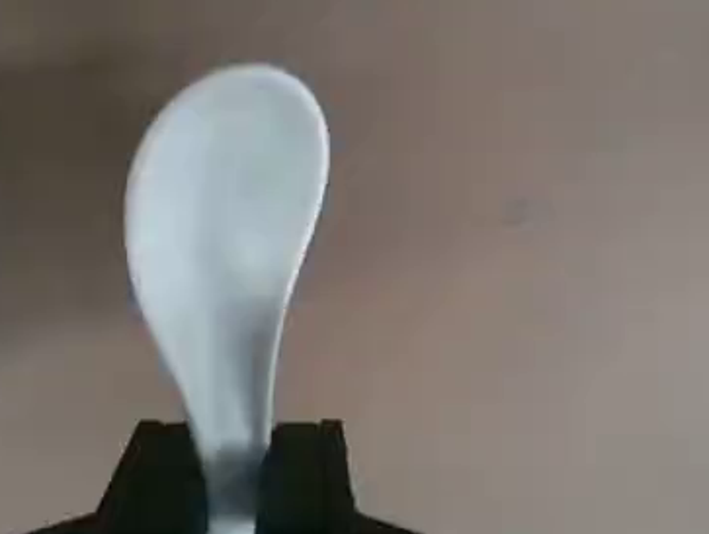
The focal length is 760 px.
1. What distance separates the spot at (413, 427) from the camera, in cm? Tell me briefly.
From where the picture was taken, the spot at (413, 427) is about 45.6 centimetres away.
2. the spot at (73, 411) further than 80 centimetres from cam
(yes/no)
no
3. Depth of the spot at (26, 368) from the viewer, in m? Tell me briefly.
The depth of the spot at (26, 368) is 0.346 metres.
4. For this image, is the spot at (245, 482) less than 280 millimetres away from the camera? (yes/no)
yes
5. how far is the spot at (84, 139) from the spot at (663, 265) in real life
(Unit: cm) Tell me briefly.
The straight-line distance between the spot at (663, 265) and the spot at (84, 139) is 31.5 centimetres.
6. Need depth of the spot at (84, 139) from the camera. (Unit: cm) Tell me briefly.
Seen from the camera, the spot at (84, 139) lies at a depth of 28.6 centimetres.
